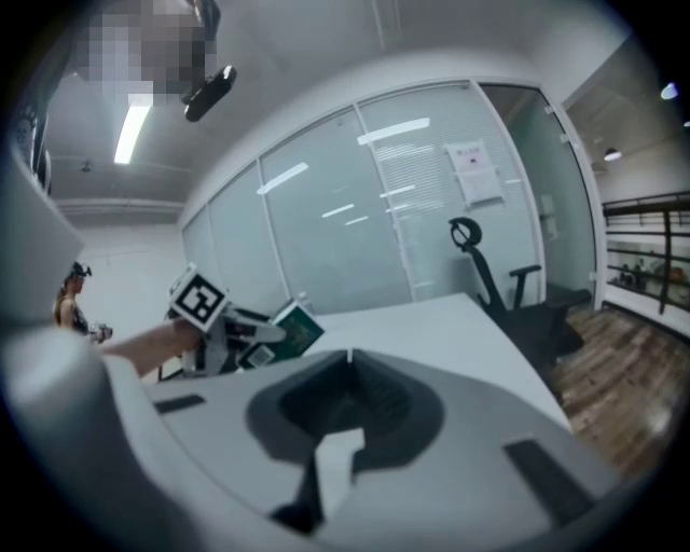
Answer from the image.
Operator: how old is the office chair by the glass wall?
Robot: Can't tell the chair's age from a photo.
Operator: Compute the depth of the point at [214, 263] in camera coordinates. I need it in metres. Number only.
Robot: 1.84
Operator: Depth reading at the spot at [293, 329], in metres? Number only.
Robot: 0.28
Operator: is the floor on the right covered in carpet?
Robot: No, it has a wood-look plank floor.
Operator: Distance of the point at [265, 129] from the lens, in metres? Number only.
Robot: 1.32
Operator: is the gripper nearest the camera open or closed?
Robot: I can't tell for sure, since its jaws aren't clearly visible in this view.
